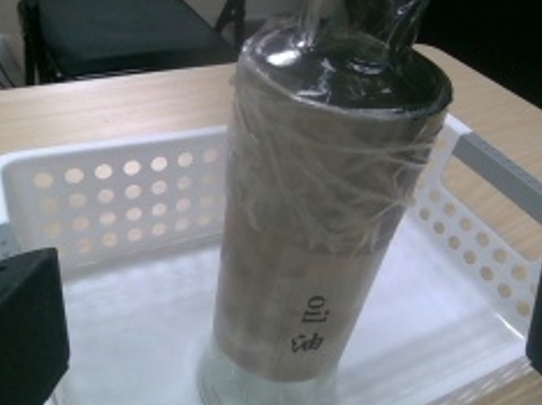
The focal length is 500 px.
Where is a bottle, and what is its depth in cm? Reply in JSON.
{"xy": [341, 96], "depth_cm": 11.6}
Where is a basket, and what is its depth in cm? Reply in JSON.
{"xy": [116, 200], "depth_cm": 26.0}
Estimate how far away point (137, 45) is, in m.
0.975
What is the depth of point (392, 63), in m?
0.120
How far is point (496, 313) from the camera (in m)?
0.294
